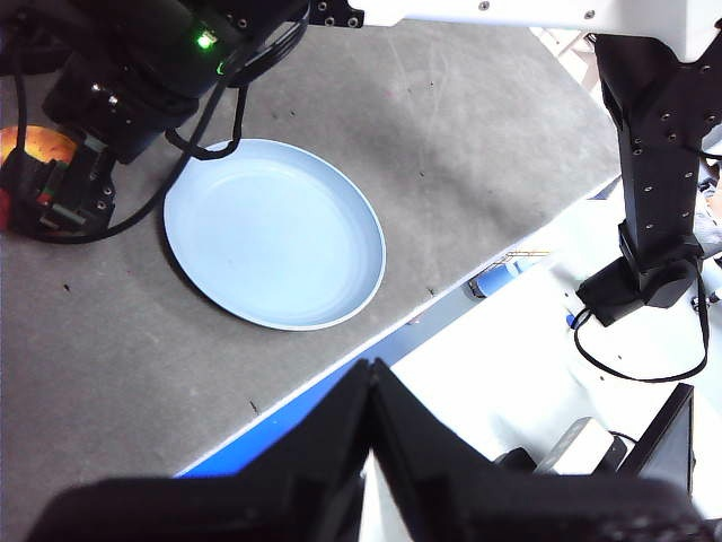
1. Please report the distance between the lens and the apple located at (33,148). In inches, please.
13.5 inches
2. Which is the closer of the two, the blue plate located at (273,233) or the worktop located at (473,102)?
The blue plate
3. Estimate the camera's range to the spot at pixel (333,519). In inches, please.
3.1 inches
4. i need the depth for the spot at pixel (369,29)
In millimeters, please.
698 millimeters
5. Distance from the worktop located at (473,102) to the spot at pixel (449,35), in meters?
0.140 meters
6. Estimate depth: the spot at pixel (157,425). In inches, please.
13.6 inches
